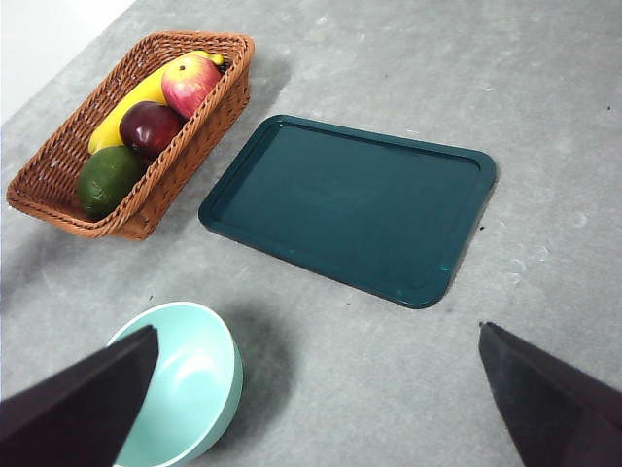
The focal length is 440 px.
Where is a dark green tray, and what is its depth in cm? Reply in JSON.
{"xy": [355, 204], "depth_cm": 41.2}
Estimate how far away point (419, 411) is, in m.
0.305
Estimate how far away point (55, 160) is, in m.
0.517
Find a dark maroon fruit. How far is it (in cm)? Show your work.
Pixel: (151, 127)
Opposite edges: (131, 147), (165, 106)
Span in the image = sqrt((165 - 131)^2 + (147 - 106)^2) = 53 px
Actual span: about 5.8 cm
Depth = focal length * actual span / span in the image = 440 * 5.8 / 53 = 48.2 cm
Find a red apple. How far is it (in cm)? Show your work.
Pixel: (191, 85)
Opposite edges: (169, 105), (207, 56)
Span in the image = sqrt((207 - 169)^2 + (105 - 56)^2) = 62 px
Actual span: about 7.0 cm
Depth = focal length * actual span / span in the image = 440 * 7.0 / 62 = 49.7 cm
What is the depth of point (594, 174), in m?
0.365
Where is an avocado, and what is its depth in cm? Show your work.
Pixel: (110, 179)
Opposite edges: (82, 207), (130, 149)
Span in the image = sqrt((130 - 82)^2 + (207 - 149)^2) = 75 px
Actual span: about 7.9 cm
Depth = focal length * actual span / span in the image = 440 * 7.9 / 75 = 46.3 cm
